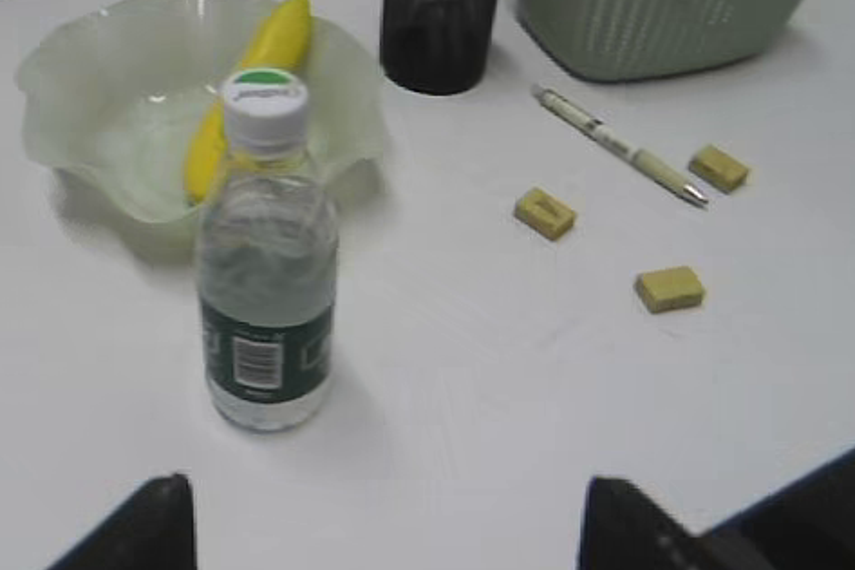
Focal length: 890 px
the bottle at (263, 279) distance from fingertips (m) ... 0.234
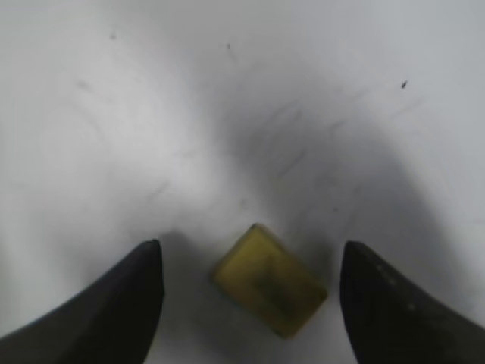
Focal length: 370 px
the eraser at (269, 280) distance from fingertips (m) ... 0.006
